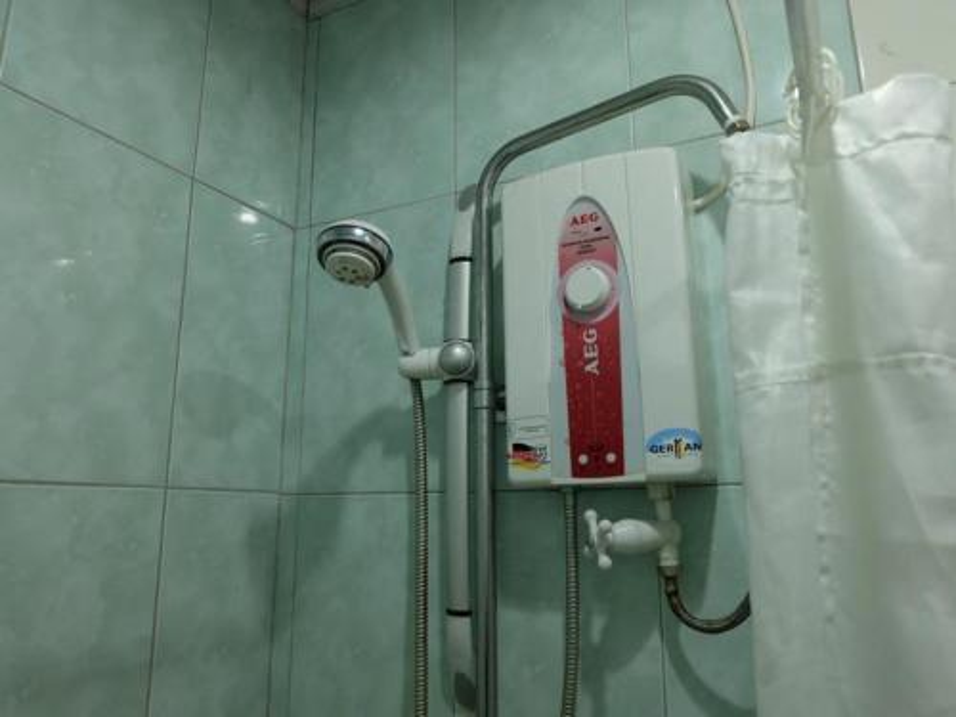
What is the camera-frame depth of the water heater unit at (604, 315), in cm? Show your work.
Opposite edges: (593, 157), (608, 483)
Real size across the view: about 38.4 cm
Size in pixels = sqrt((608 - 593)^2 + (483 - 157)^2) = 326 px
Focal length: about 680 px
Distance from the camera = focal length * real size / size in pixels = 680 * 38.4 / 326 = 80.1 cm
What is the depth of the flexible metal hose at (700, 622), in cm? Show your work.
Opposite edges: (664, 592), (750, 614)
Real size across the view: about 9.8 cm
Size in pixels = sqrt((750 - 664)^2 + (614 - 592)^2) = 89 px
Distance from the camera = focal length * real size / size in pixels = 680 * 9.8 / 89 = 74.9 cm
